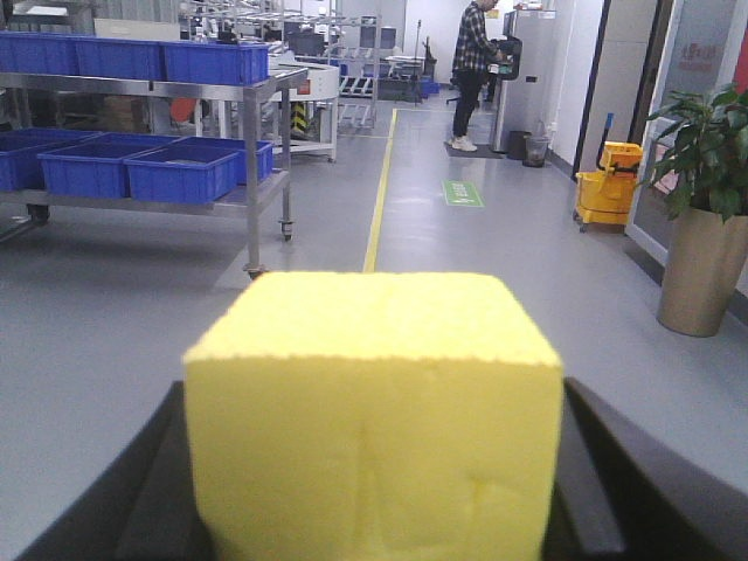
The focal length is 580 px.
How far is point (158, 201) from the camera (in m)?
2.375
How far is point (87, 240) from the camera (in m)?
2.984
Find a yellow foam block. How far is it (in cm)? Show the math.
Pixel: (374, 399)
Endpoints: (186, 416), (561, 416)
Apparent size = 561 - 186 = 375 px
True size ~ 5.0 cm
Depth = focal length * true size / apparent size = 580 * 5.0 / 375 = 7.7 cm
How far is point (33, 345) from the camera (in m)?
2.013
